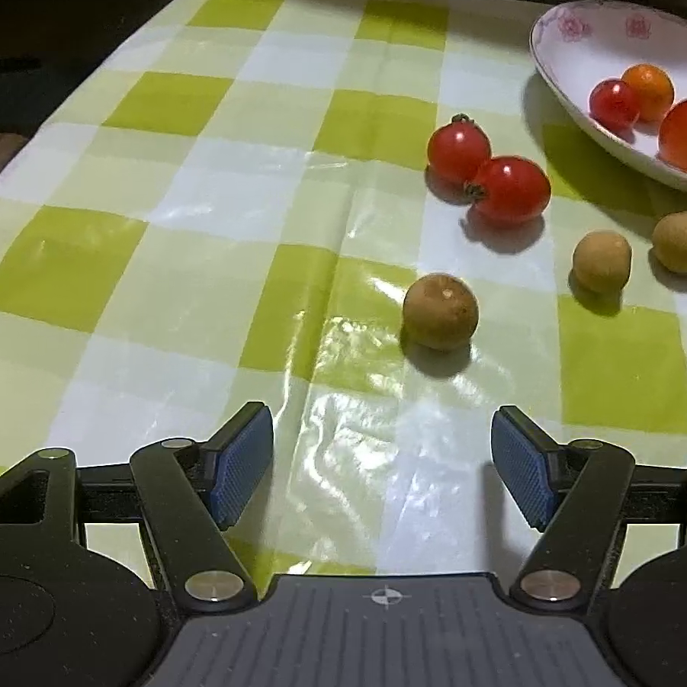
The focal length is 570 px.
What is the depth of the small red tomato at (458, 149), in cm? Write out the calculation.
Actual size ≈ 2.9 cm
Edges: (434, 174), (480, 128)
Size in the image = √((480 - 434)² + (174 - 128)²) = 65 px
Distance from the camera = focal length × actual size / size in the image = 570 × 2.9 / 65 = 25.4 cm
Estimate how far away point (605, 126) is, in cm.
27.1
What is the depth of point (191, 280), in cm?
20.3
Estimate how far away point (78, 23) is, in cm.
42.1
